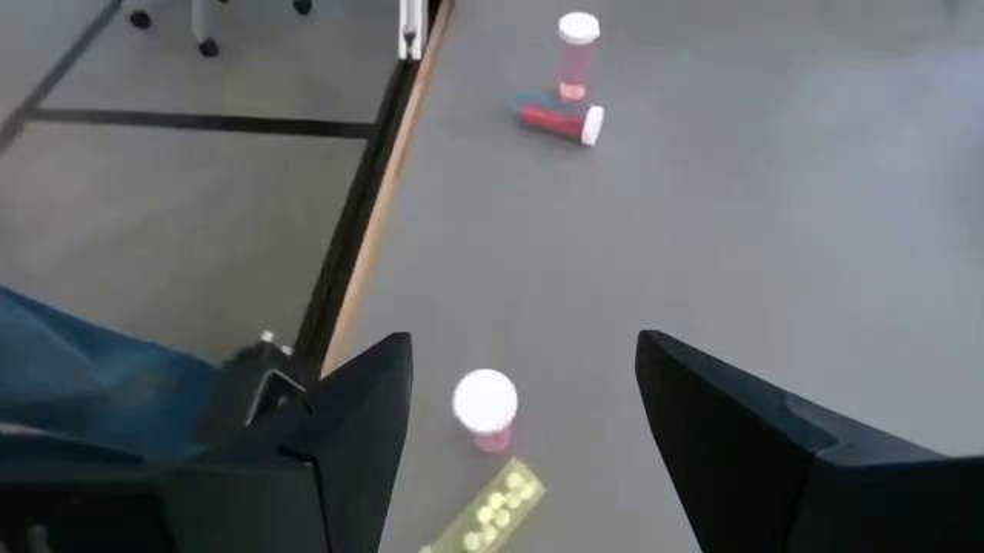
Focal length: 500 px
**Tell me if the yellow-green bottle is up or down from the white cap at (485,407) in this photo.
A: up
B: down**
B

**Is the white cap at (485,407) under 70 mm across?
A: No
B: Yes**
B

